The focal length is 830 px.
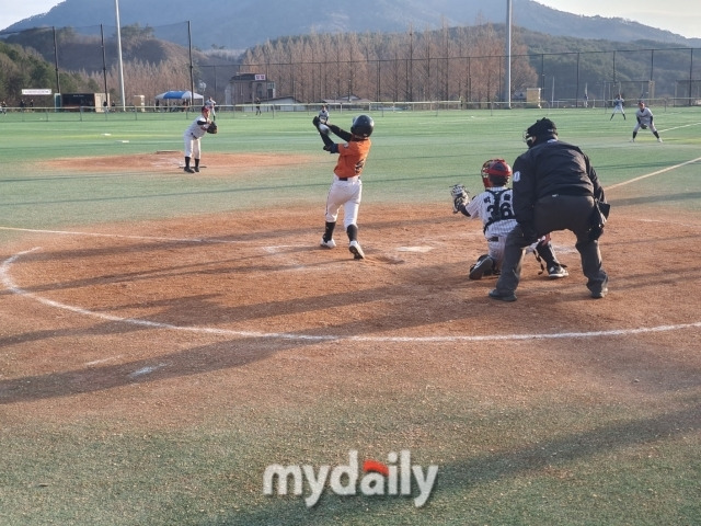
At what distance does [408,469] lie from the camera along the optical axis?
441 cm

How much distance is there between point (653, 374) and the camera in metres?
5.91

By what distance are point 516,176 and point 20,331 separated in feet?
15.7

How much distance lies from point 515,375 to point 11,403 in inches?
135

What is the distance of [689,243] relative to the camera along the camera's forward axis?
1098 cm

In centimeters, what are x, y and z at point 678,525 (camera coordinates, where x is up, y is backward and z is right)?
(-121, -380, 151)

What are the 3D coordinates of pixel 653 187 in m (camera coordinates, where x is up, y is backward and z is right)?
(1.55, -17.11, 6.27)

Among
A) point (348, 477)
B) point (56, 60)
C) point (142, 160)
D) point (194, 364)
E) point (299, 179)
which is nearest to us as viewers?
point (348, 477)

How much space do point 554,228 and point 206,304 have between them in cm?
344

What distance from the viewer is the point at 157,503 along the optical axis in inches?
160

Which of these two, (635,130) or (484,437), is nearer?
(484,437)

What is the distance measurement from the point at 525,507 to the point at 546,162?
4.68m

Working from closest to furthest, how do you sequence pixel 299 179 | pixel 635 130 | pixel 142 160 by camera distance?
pixel 299 179 → pixel 142 160 → pixel 635 130

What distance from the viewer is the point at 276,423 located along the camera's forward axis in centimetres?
505

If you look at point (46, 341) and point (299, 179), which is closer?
point (46, 341)

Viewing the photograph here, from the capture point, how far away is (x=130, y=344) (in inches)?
265

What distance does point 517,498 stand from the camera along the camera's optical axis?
4066 mm

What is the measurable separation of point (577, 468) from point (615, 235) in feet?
25.7

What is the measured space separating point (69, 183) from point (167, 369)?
14.2 m

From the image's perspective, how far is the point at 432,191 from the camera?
16.8 meters

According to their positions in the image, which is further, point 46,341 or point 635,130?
point 635,130

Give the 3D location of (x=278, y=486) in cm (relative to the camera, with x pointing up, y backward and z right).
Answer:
(-114, -423, -37)

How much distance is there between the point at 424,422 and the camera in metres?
5.05
